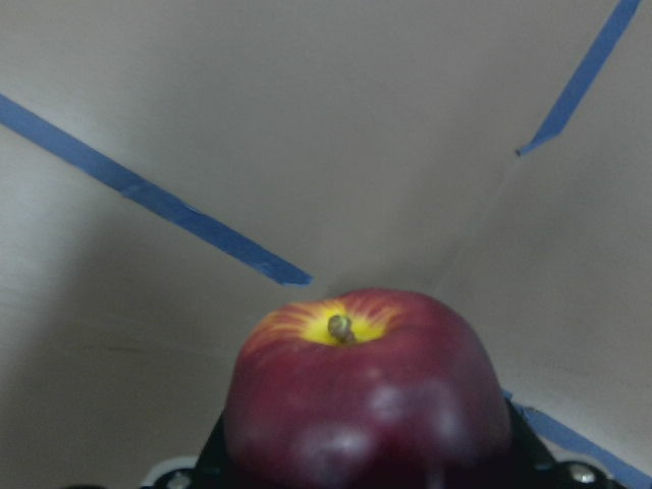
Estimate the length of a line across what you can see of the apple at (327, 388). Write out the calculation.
Actual span ≈ 9.1 cm
Edge pixels: (229, 388), (499, 388)
Apparent span = 499 − 229 = 270 px
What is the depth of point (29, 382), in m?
0.194
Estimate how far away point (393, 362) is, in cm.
13.9
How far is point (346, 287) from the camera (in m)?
0.207
